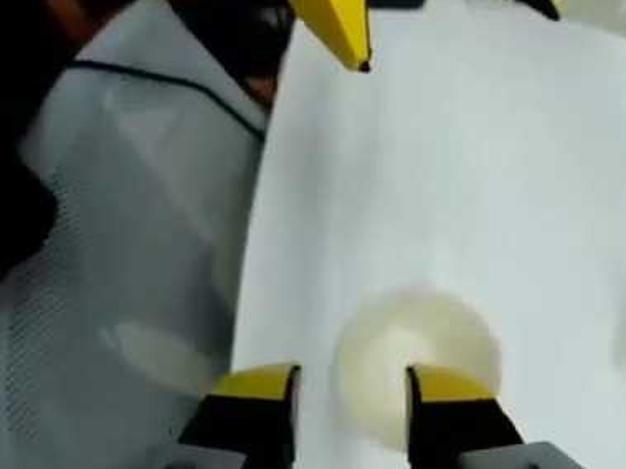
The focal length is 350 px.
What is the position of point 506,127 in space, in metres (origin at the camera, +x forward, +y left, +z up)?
(0.306, -0.195, 0.107)

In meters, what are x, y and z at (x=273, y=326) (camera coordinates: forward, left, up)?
(0.251, 0.030, -0.067)

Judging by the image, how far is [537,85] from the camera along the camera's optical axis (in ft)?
1.08

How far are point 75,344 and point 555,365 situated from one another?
0.34 meters

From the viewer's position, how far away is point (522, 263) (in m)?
0.25

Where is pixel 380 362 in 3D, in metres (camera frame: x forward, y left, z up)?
(0.234, -0.046, -0.091)

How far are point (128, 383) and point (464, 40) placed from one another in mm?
502

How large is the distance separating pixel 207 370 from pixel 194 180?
6.04 inches

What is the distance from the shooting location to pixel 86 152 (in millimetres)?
188

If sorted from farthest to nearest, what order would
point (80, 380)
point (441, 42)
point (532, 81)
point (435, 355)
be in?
point (441, 42), point (532, 81), point (435, 355), point (80, 380)

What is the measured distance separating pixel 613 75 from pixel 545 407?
48.0 cm

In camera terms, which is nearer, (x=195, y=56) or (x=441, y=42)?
(x=195, y=56)

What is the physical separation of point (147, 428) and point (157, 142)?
8.43 inches

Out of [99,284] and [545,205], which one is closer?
[99,284]

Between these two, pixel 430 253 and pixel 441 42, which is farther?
pixel 441 42

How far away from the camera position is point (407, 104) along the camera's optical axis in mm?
324

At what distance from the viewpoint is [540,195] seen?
27.4 centimetres

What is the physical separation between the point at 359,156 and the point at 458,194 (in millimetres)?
93

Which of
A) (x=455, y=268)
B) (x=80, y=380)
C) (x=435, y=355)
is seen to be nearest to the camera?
(x=80, y=380)

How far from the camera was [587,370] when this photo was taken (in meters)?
0.21

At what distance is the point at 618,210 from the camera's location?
0.26 m

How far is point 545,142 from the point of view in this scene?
0.30 meters

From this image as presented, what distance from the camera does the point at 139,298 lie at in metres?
0.22
